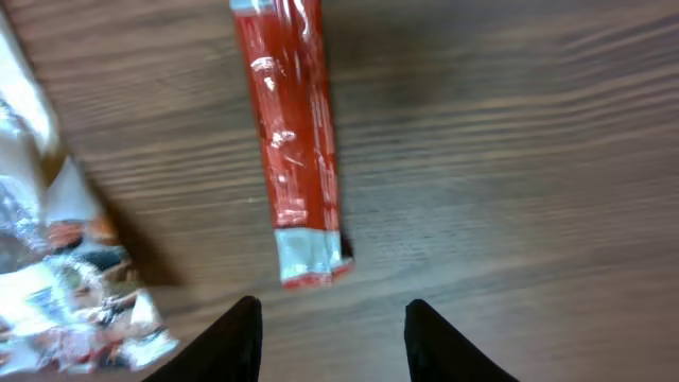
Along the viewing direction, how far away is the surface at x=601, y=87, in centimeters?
11.9 centimeters

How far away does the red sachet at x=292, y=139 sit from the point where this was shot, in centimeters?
13.2 centimeters

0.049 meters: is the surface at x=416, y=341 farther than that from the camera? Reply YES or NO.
YES

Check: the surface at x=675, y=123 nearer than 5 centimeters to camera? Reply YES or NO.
NO

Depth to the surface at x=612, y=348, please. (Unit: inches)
6.7 inches

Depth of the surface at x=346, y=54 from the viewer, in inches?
4.8 inches

